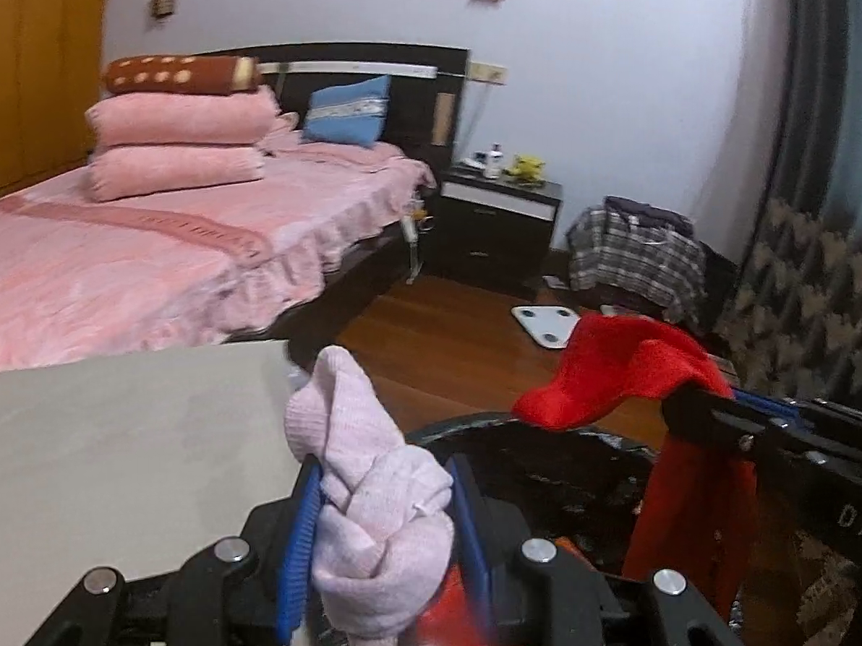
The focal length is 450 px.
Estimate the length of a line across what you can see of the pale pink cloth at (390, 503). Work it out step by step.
Physical size ≈ 3.0 cm
Endpoints: (320, 517), (450, 492)
Size in pixels = √((450 − 320)² + (517 − 492)²) = 132 px
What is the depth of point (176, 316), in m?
0.753
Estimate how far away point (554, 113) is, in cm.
167.6
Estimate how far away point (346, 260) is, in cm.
133.7
